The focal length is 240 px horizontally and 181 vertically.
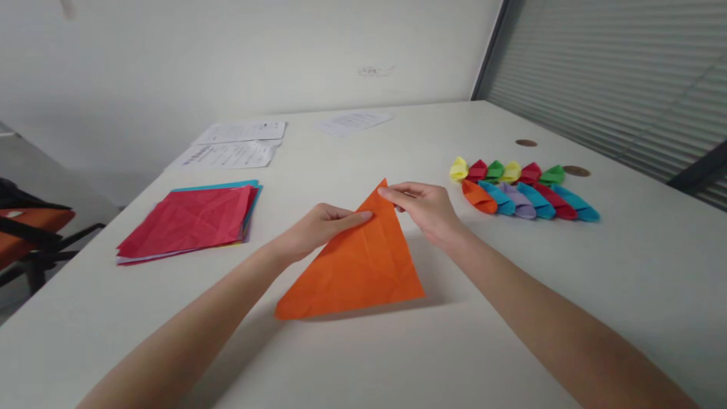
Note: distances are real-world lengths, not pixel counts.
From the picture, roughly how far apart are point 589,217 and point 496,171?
0.194 metres

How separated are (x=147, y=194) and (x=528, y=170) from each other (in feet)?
2.863

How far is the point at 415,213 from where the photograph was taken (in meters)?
0.296

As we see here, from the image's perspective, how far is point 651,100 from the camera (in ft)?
1.818

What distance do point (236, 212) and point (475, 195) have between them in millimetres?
488

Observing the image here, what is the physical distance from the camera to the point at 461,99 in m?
1.150

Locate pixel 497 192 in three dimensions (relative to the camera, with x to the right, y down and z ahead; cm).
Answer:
(27.4, -3.5, 50.3)

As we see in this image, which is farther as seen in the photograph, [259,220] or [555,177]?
[555,177]

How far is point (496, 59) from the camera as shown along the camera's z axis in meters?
0.889

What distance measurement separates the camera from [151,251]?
433 mm

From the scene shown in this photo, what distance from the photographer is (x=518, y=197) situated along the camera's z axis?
0.491 metres

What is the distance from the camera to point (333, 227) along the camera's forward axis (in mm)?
300

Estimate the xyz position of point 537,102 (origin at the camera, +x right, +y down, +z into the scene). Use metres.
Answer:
(0.603, -0.466, 0.798)

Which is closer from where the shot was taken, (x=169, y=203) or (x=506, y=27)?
(x=169, y=203)

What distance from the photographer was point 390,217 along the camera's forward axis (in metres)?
0.323

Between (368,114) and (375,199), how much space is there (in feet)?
2.457

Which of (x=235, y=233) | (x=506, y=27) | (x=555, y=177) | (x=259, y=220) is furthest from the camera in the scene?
(x=506, y=27)

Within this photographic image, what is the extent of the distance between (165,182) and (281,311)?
527 millimetres

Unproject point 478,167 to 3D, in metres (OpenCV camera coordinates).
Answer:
(0.271, -0.118, 0.570)

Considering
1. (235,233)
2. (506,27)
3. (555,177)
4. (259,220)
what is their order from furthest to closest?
1. (506,27)
2. (555,177)
3. (259,220)
4. (235,233)

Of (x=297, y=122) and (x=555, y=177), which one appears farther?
(x=297, y=122)

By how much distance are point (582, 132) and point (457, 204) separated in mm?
589

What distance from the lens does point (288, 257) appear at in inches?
11.36
